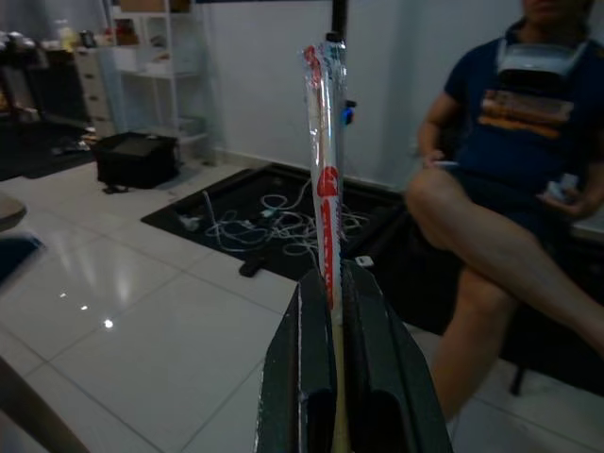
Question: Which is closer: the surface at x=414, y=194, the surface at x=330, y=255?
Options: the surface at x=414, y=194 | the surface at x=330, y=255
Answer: the surface at x=330, y=255

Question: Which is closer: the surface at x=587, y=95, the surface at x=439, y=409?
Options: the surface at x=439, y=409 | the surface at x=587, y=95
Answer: the surface at x=439, y=409

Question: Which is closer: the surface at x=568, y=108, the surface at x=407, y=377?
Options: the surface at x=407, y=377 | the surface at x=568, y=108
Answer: the surface at x=407, y=377

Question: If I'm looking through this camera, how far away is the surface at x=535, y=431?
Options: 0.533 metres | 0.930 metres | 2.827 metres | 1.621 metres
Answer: 0.930 metres

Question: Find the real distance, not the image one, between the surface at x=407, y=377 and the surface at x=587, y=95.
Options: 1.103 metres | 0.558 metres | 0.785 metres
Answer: 1.103 metres

